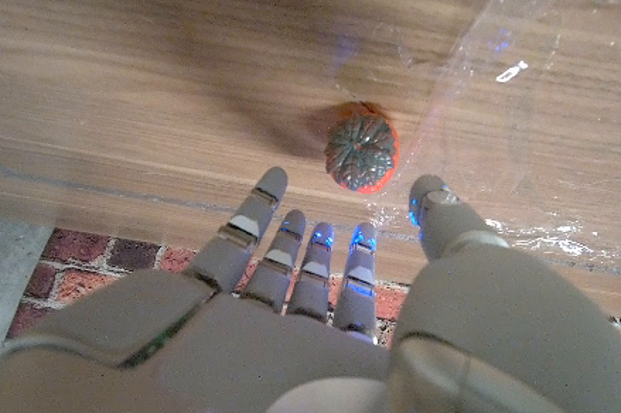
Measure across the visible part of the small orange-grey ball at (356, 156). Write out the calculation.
True size ~ 4.1 cm
Edge pixels: (334, 179), (391, 122)
Size in pixels = sqrt((391 - 334)**2 + (179 - 122)**2) = 81 px
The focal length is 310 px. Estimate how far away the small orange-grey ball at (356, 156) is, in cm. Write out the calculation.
Distance = focal length * true size / size in pixels = 310 * 4.1 / 81 = 15.7 cm
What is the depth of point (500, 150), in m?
0.19
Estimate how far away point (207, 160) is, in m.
0.25
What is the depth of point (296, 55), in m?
0.15
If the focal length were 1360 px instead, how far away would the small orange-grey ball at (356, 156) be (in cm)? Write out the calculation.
Distance = focal length * true size / size in pixels = 1360 * 4.1 / 81 = 68.8 cm
